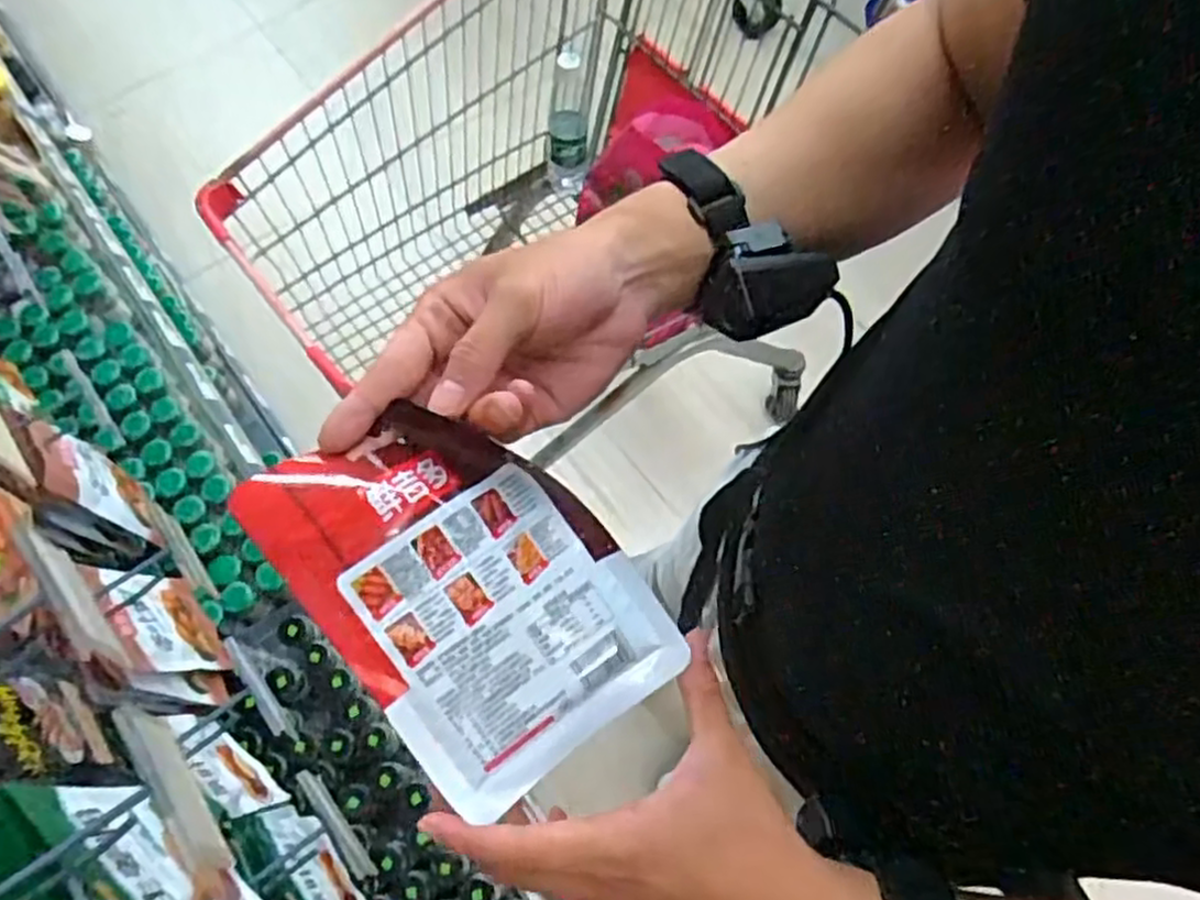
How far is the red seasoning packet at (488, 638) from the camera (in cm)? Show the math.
Endpoints: (286, 459), (534, 789)
Actual span ≈ 18.3 cm
Span in pixels = √((534 − 286)² + (789 − 459)²) = 413 px
Focal length ≈ 800 px
Distance = focal length × actual span / span in pixels = 800 × 18.3 / 413 = 35.4 cm
